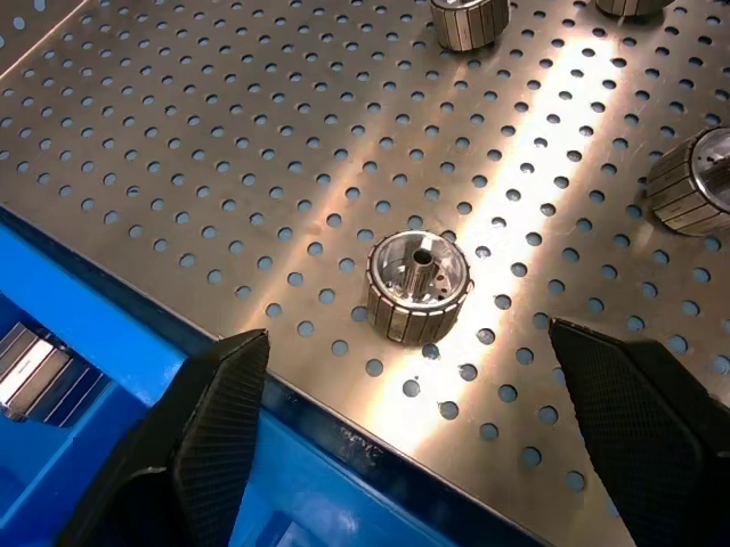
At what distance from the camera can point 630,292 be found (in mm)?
170

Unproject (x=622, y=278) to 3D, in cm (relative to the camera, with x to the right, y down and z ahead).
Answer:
(9.8, 0.1, 17.2)

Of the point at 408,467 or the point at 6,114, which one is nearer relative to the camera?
the point at 408,467

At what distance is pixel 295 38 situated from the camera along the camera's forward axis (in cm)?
23.6

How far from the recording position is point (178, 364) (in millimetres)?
108

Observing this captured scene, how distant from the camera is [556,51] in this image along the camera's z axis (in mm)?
220

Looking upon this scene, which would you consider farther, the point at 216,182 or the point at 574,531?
the point at 216,182

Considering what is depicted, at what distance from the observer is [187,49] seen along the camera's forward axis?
0.780 ft

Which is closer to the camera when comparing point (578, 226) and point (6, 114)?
point (578, 226)

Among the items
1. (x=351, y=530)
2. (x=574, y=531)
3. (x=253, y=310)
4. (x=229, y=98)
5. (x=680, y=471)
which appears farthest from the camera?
(x=229, y=98)

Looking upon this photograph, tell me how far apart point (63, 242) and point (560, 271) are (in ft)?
0.69

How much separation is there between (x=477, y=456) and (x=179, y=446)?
0.366ft

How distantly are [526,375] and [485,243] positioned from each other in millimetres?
54

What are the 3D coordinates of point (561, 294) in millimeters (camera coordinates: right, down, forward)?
(74, 7, 172)

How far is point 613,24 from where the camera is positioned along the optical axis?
0.22 metres

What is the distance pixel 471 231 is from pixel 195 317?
115mm

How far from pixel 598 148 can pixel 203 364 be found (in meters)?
0.19

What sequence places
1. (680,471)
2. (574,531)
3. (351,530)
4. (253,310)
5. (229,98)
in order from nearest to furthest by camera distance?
(680,471)
(351,530)
(574,531)
(253,310)
(229,98)

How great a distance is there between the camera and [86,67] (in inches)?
9.43

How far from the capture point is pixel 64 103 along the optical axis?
0.752ft

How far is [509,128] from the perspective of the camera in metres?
0.21

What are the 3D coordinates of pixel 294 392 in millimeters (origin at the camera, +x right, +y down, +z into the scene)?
(-26, 42, 163)

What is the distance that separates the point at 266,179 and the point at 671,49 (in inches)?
8.00
